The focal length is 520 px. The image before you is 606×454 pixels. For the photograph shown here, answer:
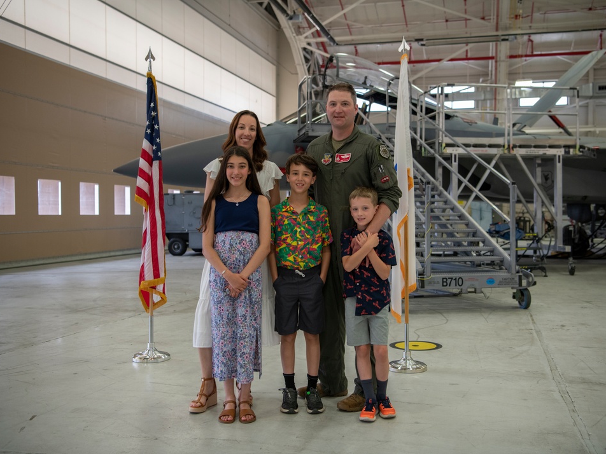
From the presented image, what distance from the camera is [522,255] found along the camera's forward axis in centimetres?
1078

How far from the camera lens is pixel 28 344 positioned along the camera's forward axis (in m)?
4.89

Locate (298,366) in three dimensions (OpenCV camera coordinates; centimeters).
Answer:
(-3, 112, 418)

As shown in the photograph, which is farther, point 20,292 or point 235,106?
point 235,106

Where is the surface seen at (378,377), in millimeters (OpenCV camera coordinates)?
(452, 902, 3140)

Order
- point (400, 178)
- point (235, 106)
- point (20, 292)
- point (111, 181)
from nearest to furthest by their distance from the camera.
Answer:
1. point (400, 178)
2. point (20, 292)
3. point (111, 181)
4. point (235, 106)

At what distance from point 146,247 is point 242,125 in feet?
6.53

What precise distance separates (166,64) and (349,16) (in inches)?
328

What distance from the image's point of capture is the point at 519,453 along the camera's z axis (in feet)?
8.41

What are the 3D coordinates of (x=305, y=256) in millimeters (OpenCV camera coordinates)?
(17, 179, 3160)

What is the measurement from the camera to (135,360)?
4.34 meters

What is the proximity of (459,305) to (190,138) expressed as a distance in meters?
14.1

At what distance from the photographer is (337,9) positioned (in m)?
20.5

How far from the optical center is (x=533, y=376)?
3.88 metres

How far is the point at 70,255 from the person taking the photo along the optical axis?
45.2 ft

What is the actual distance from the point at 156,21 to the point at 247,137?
592 inches

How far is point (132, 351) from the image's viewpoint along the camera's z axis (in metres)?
4.68

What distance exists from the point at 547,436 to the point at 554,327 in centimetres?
318

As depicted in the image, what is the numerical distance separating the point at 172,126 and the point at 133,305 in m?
11.8

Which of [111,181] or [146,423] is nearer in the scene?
[146,423]

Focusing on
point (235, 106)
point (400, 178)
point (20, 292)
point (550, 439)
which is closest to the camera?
point (550, 439)

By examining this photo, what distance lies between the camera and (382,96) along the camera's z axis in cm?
1007

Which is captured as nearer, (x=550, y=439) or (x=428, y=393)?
(x=550, y=439)
